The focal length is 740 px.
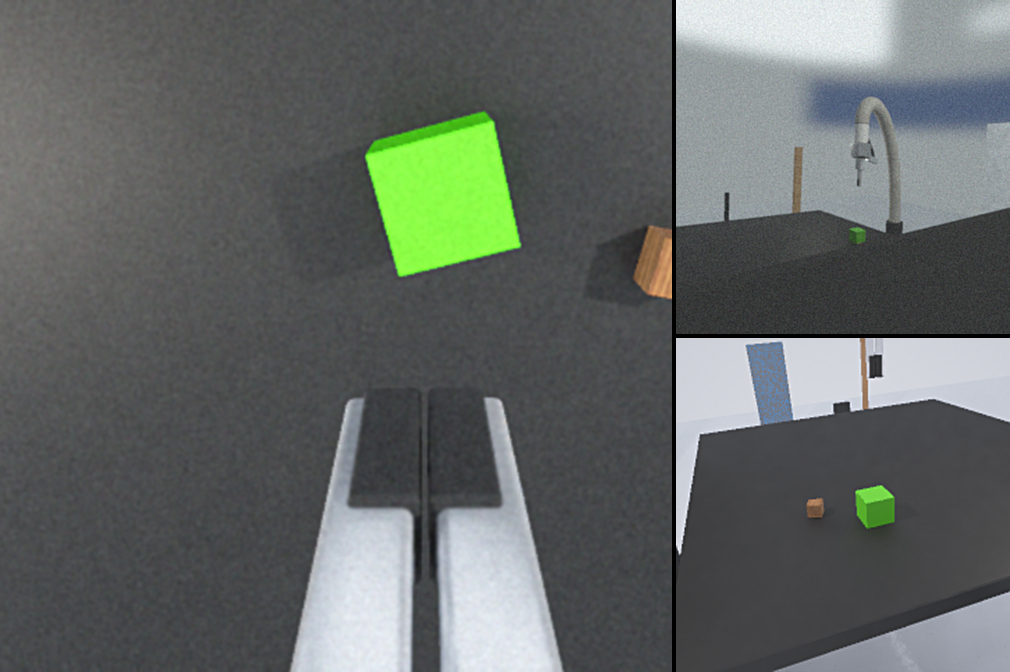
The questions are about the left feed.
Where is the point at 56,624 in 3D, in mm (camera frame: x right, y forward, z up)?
(-156, 436, -162)

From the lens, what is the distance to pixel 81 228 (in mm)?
350

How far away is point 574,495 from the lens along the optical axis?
36.9 centimetres

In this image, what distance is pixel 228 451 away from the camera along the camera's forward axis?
15.08 inches

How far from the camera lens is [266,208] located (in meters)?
0.336

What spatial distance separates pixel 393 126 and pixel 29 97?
0.510 ft

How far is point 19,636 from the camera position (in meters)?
0.442

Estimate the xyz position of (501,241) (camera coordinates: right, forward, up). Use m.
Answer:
(0.063, 0.279, 0.036)

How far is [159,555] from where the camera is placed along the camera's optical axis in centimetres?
41.1

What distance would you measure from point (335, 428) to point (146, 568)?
13.7cm

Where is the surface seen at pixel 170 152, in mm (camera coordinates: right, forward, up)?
(-71, 332, 80)

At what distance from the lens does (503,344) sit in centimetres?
34.5

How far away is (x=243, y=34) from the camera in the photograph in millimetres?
311

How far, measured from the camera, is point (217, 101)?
32.2 cm
